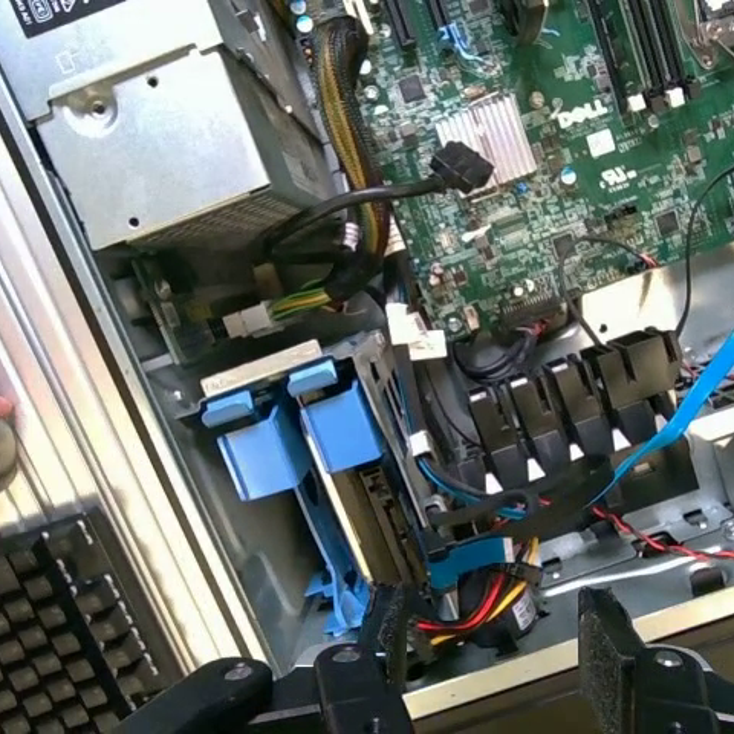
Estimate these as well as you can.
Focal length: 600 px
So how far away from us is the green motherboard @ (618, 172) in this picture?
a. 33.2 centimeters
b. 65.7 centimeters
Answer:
a. 33.2 centimeters
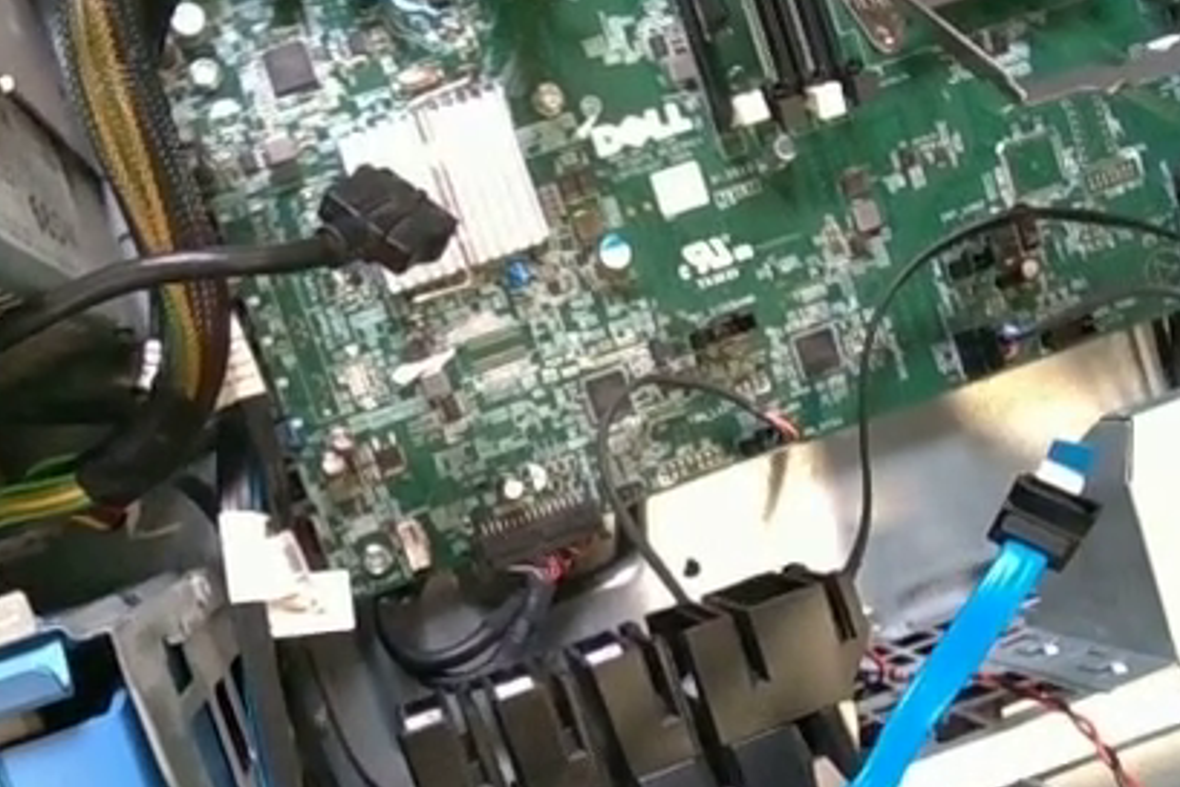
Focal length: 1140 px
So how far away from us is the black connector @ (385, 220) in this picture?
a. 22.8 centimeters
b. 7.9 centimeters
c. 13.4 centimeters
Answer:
a. 22.8 centimeters
